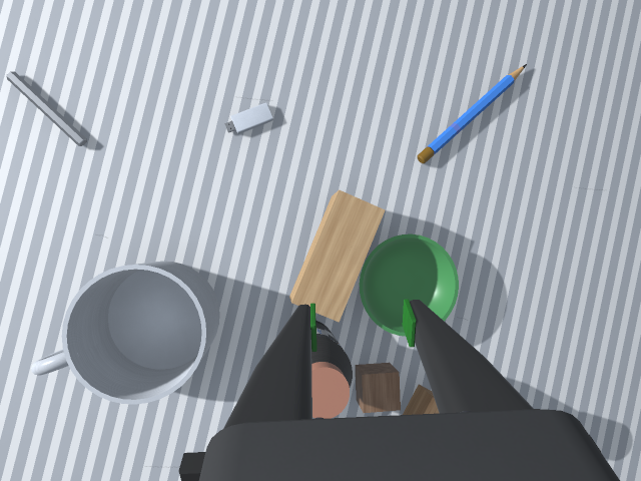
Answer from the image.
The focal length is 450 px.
### What's the distance from my viewpoint to the block seen at x=337, y=255?
344 millimetres

### I need the actual distance from the mug seen at x=137, y=332 to the bottle seen at x=329, y=375, not the on-screen one.
185 millimetres

### hey which is further back, the bottle seen at x=329, y=375 or the mug seen at x=137, y=332
the mug

